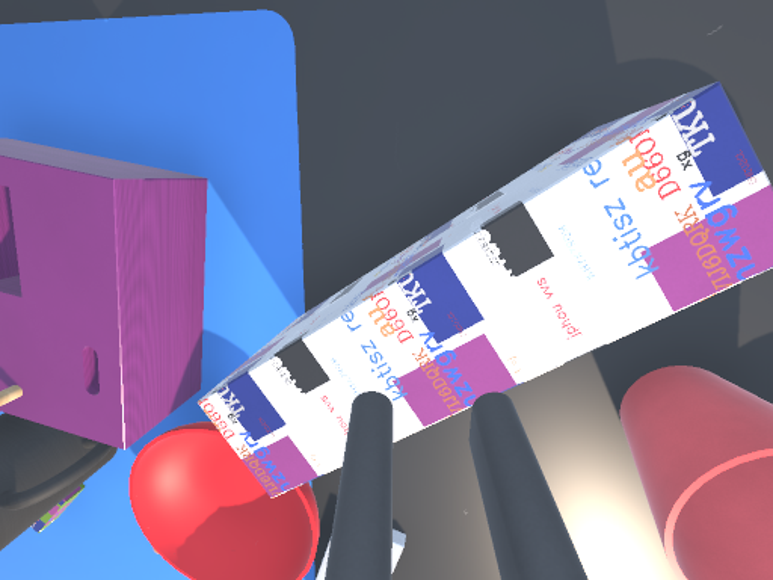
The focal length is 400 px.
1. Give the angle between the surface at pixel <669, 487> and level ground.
82 deg
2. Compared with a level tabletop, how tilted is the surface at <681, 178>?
0 deg
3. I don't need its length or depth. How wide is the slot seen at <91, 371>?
0.4 inches
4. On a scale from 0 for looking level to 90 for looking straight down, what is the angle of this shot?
71 deg
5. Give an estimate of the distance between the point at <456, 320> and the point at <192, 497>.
11.9 inches
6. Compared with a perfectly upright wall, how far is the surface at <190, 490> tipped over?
58 deg
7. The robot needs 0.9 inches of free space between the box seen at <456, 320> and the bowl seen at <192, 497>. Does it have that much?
Yep
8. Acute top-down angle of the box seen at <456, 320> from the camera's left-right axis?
34 deg
